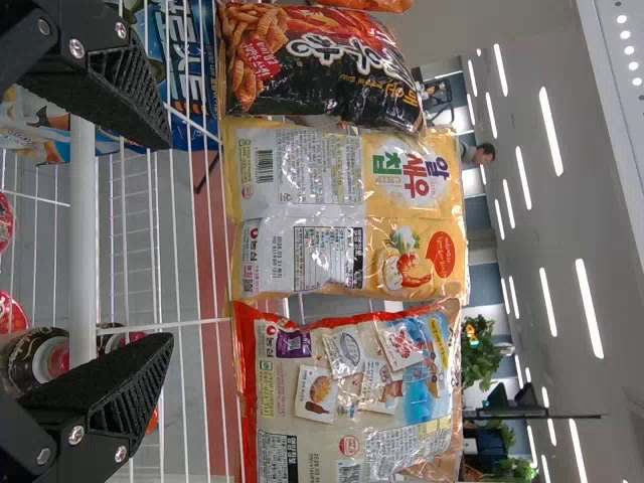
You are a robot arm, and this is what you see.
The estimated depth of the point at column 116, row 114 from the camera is 13.2 centimeters.
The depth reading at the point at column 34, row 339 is 37.3 centimeters.
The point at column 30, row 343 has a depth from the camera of 36.9 centimeters.
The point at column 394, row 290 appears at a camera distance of 36.7 centimeters.
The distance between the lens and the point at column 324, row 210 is 35.0 centimeters.
